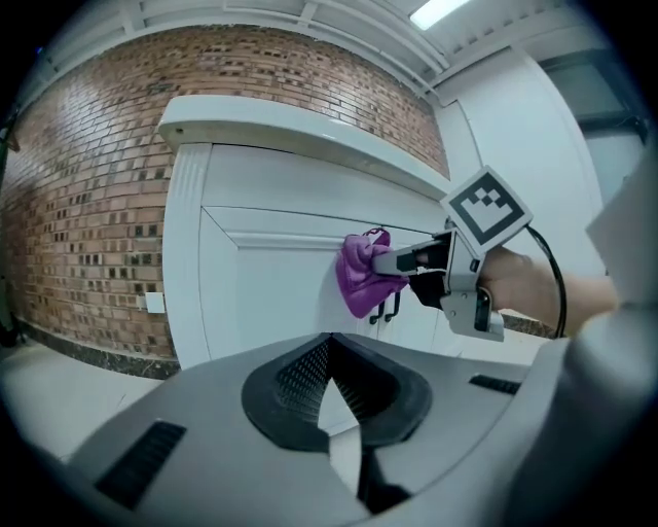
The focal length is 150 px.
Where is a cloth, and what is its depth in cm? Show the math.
Pixel: (364, 289)
Edge pixels: (352, 234), (381, 301)
Size in the image = √((381 − 352)² + (301 − 234)²) = 73 px
Actual size ≈ 10.5 cm
Distance = focal length × actual size / size in the image = 150 × 10.5 / 73 = 21.6 cm
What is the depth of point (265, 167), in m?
0.18
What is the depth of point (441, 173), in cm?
121.1
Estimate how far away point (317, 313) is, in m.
0.23
